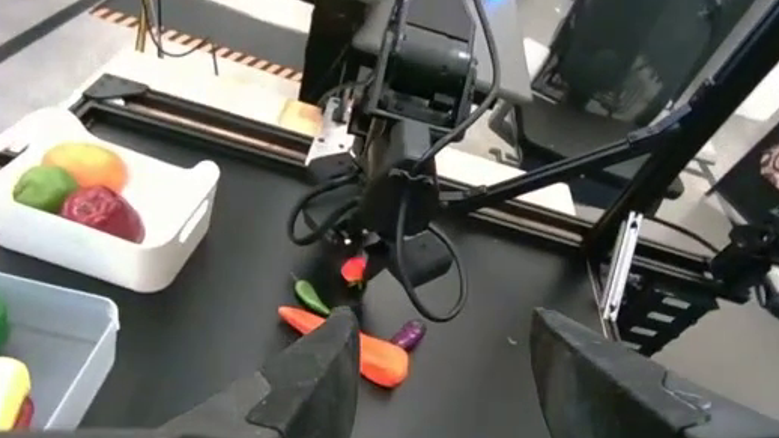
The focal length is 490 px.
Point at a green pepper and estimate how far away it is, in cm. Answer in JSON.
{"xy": [45, 185], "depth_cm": 43.4}
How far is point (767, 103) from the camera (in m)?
3.566
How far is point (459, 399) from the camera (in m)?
0.513
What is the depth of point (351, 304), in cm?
55.4
